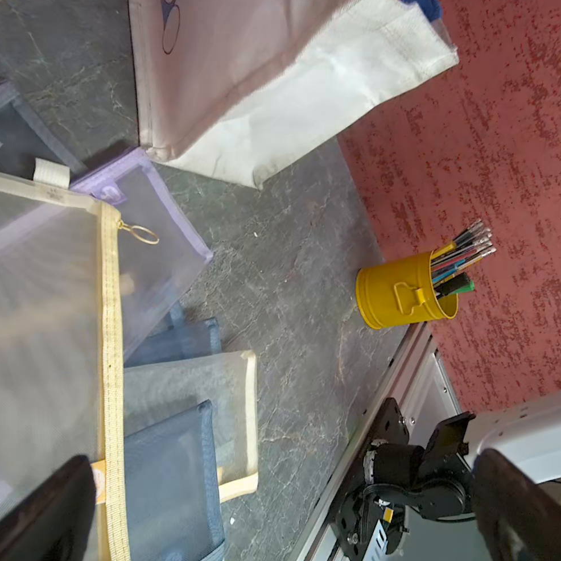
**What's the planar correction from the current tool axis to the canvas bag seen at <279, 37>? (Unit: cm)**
left 0.4; up 9.3

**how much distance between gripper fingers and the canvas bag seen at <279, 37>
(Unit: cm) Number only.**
24.7

